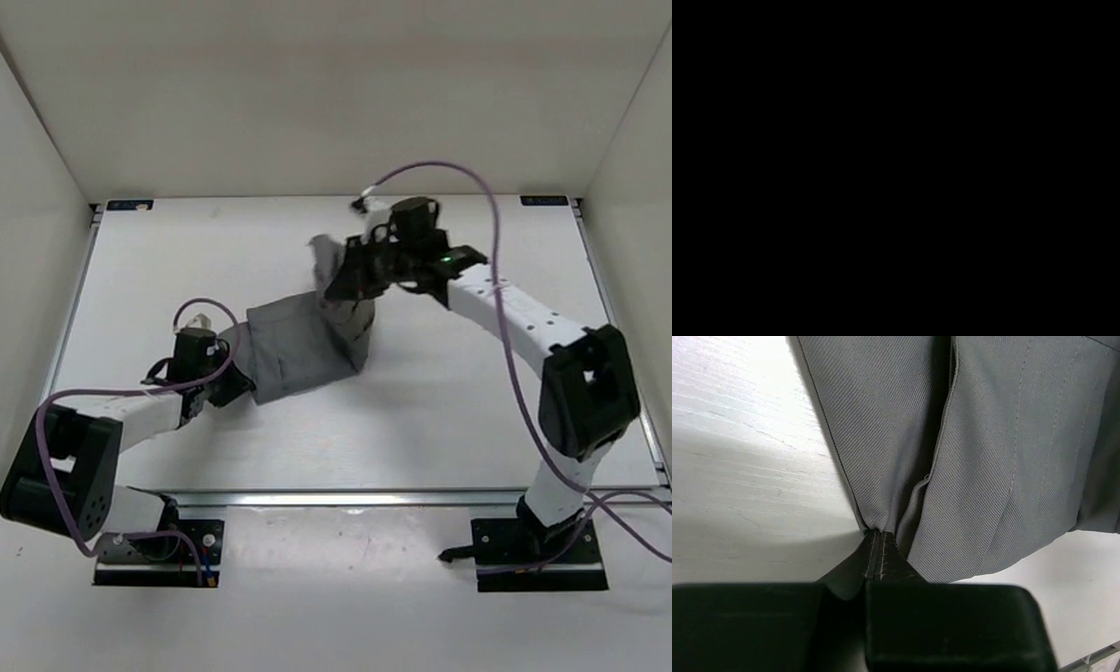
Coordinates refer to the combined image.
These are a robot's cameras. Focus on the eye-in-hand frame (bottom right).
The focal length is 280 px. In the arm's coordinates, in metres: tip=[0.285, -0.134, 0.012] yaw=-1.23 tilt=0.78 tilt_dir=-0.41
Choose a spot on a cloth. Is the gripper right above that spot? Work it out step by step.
Cloth: pixel (980, 455)
Spot straight below the gripper: (879, 536)
Error right in the image ≈ 0.058 m
Error up in the image ≈ 0.041 m
Image right, in the arm's axes = (cos(yaw), sin(yaw)) = (cos(-1.23), sin(-1.23)) = (0.334, -0.942)
Image up, in the arm's axes = (-sin(yaw), cos(yaw)) = (0.942, 0.334)
Move = error right × image right + error up × image up = 0.058 × (0.334, -0.942) + 0.041 × (0.942, 0.334) = (0.058, -0.041) m
Target = tip + move = (0.285, -0.134) + (0.058, -0.041) = (0.343, -0.175) m
Length of the move = √(0.058² + (-0.041)²) = 0.071 m
Lined up (within 0.02 m)? 0.071 ≥ 0.02, so no
